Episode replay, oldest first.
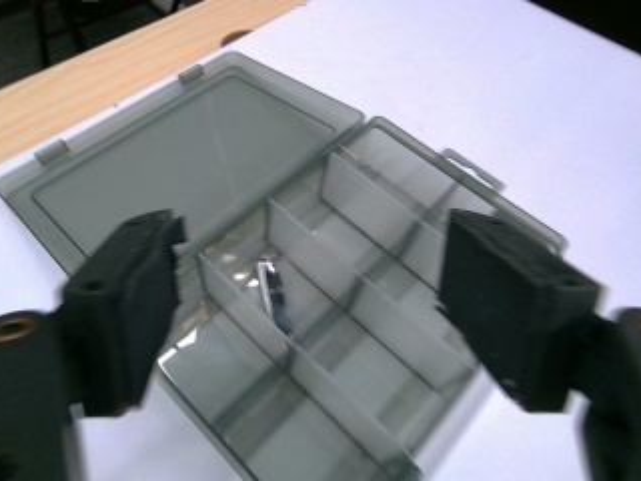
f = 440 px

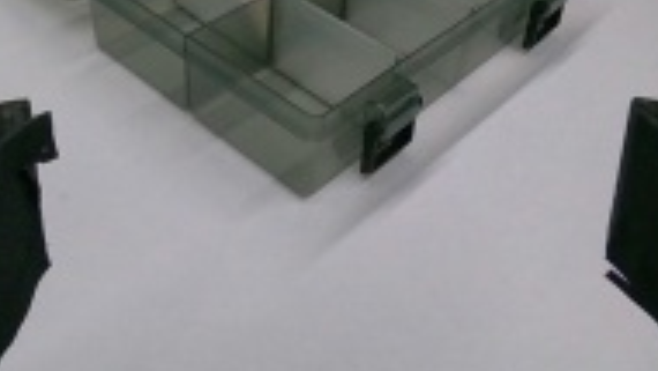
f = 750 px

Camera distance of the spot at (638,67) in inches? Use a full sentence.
The camera depth at the spot at (638,67) is 13.9 in.
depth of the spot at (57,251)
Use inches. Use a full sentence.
The camera is separated from the spot at (57,251) by 9.7 in.
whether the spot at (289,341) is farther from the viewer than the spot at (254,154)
no
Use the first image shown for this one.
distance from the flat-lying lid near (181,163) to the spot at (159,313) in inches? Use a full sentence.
Between the flat-lying lid near (181,163) and the spot at (159,313), the distance is 8.3 in.
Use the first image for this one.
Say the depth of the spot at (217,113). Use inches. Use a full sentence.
Looking through the camera, the spot at (217,113) is about 12.0 in away.
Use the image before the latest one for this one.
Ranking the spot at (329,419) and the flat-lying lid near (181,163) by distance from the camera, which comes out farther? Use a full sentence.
Between the flat-lying lid near (181,163) and the spot at (329,419), the one that lies farther from the camera is the flat-lying lid near (181,163).
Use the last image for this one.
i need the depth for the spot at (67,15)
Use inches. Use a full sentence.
The depth of the spot at (67,15) is 13.2 in.
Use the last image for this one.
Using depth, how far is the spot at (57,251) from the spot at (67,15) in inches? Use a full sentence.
The straight-line distance between the spot at (57,251) and the spot at (67,15) is 5.4 in.
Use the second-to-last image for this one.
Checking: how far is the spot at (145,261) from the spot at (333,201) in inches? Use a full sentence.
The distance from the spot at (145,261) to the spot at (333,201) is 8.0 in.
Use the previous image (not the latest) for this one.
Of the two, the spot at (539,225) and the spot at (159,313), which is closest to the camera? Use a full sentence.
Checking the spot at (539,225) against the spot at (159,313), the one with less depth is the spot at (159,313).
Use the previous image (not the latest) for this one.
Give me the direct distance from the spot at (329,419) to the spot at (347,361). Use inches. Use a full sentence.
The direct distance between the spot at (329,419) and the spot at (347,361) works out to 1.2 in.
